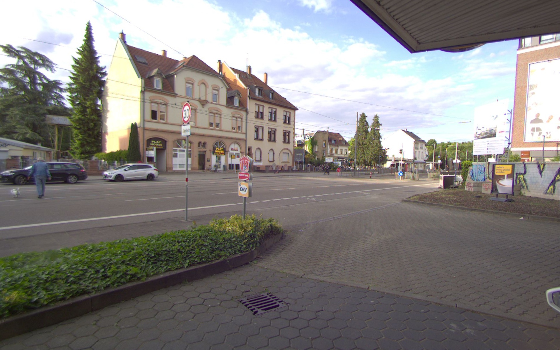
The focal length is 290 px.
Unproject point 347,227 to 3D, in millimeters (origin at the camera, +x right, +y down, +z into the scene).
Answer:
(1790, 1336, 7837)

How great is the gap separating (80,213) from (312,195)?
1045 cm

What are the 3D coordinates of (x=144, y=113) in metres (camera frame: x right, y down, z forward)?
(-15.76, -7.02, 32.86)

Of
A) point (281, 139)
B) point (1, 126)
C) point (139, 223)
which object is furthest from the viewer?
point (1, 126)

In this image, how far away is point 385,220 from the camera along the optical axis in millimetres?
8780

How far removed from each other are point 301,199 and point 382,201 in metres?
3.81

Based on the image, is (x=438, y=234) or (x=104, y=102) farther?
(x=104, y=102)

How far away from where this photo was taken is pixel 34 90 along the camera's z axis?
61753 millimetres

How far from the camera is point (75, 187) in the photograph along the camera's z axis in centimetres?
1569

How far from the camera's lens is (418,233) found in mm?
6930

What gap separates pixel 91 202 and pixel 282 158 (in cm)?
4205

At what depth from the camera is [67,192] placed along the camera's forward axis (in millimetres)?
13734

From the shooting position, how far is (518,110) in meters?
32.6

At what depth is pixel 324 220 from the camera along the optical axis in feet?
29.1

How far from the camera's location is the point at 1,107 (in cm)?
5826

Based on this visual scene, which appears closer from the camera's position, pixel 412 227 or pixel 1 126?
pixel 412 227

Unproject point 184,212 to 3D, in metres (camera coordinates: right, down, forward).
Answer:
(-2.88, 1.01, 8.50)

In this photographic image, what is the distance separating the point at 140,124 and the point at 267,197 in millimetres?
24698

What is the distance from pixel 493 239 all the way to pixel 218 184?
16578 millimetres

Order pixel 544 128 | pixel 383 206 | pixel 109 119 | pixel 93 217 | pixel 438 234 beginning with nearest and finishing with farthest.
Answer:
1. pixel 438 234
2. pixel 93 217
3. pixel 383 206
4. pixel 544 128
5. pixel 109 119

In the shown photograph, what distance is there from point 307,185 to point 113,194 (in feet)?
41.0

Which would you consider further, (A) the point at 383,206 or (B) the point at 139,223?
(A) the point at 383,206

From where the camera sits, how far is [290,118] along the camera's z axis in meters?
53.1
